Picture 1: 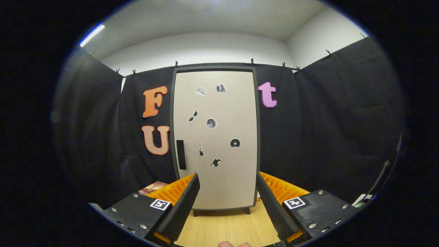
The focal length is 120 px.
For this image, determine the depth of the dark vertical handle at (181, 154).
46.9 cm

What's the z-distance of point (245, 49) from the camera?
139.6 cm

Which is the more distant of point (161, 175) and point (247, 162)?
point (161, 175)

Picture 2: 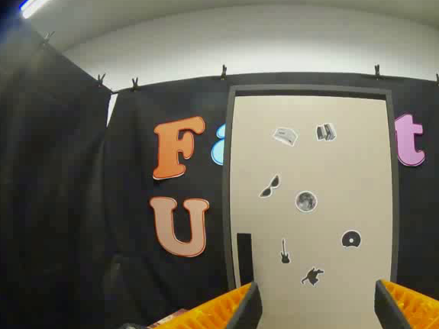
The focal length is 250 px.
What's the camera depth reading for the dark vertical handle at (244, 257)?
50.1 cm

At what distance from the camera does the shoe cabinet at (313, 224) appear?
47.2 cm

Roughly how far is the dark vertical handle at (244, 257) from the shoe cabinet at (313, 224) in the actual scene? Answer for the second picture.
16.7 cm

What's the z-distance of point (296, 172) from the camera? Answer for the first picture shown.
102.4 cm

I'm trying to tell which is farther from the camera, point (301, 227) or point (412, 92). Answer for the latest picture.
point (412, 92)

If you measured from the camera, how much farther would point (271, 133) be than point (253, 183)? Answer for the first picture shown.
58.2 cm

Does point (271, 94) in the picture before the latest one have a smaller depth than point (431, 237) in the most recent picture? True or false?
false

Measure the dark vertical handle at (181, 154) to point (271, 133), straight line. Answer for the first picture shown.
88.1 cm

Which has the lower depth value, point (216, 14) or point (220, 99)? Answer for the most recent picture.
point (220, 99)

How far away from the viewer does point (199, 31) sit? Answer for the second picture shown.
165.0 cm

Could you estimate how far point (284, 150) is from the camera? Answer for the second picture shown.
51.4 cm

